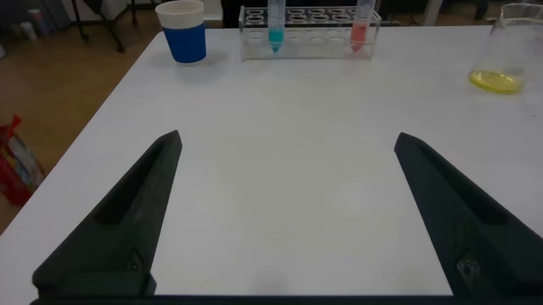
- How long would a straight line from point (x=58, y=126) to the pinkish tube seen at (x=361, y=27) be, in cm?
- 170.3 cm
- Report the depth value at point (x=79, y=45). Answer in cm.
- 235.3 cm
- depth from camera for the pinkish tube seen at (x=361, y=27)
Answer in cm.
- 46.2 cm
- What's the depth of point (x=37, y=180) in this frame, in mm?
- 1144 mm
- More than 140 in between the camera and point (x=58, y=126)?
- No
